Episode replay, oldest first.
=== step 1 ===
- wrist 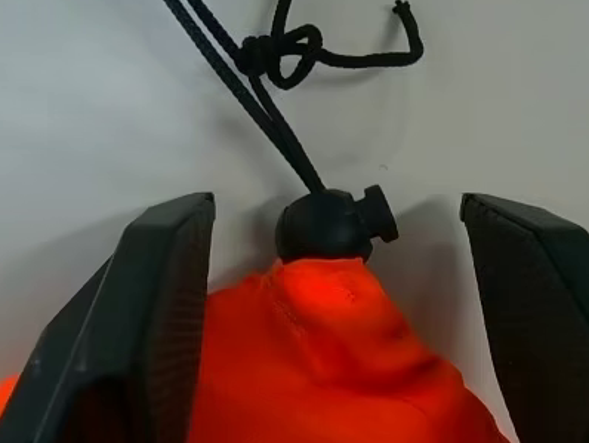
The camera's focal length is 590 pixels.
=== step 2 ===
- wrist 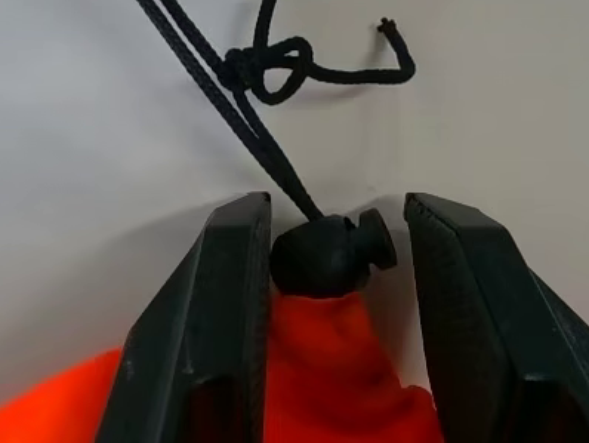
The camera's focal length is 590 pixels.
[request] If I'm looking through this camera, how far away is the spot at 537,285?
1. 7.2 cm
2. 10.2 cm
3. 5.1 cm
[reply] 1.
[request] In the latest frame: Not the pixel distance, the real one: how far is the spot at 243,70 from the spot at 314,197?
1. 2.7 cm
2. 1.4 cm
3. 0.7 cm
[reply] 1.
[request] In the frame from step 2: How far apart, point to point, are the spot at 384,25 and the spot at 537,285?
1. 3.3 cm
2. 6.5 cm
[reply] 2.
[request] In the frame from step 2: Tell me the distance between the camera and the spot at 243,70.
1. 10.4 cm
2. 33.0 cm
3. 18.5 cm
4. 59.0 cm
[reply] 1.
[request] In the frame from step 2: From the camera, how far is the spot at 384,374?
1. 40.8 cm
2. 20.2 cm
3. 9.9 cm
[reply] 3.
